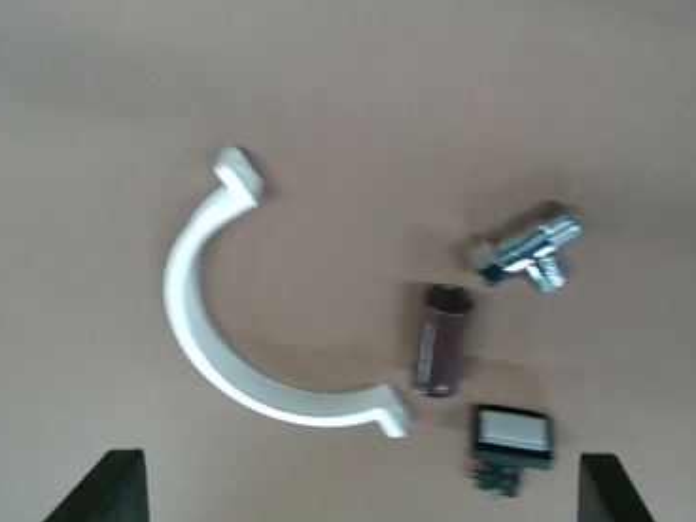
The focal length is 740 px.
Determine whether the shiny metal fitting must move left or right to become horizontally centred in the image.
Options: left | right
left
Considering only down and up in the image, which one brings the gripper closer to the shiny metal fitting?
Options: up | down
up
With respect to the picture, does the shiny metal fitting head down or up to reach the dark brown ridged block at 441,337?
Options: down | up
down
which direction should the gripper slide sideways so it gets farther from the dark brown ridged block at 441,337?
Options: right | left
left
